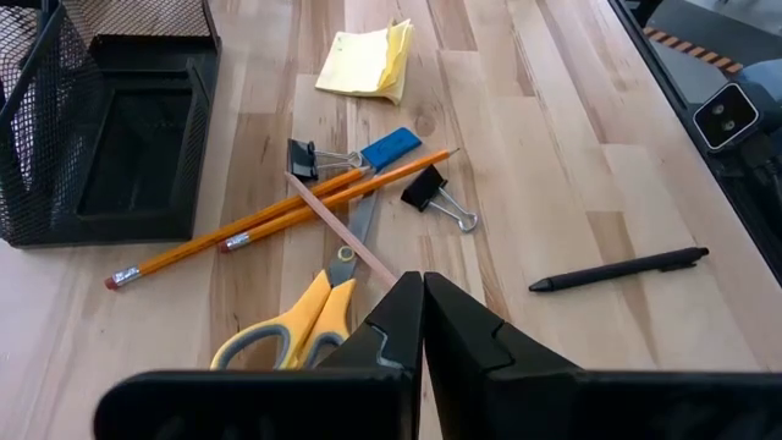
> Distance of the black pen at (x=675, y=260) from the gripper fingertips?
25.4 cm.
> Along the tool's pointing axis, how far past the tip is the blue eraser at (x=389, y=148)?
21.0 cm.
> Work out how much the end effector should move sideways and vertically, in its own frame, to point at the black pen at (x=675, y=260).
Right by 18.9 cm, down by 6.4 cm.
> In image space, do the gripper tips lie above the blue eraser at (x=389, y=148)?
No.
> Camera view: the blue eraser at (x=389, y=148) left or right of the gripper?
Left.
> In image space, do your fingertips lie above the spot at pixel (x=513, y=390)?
Yes.
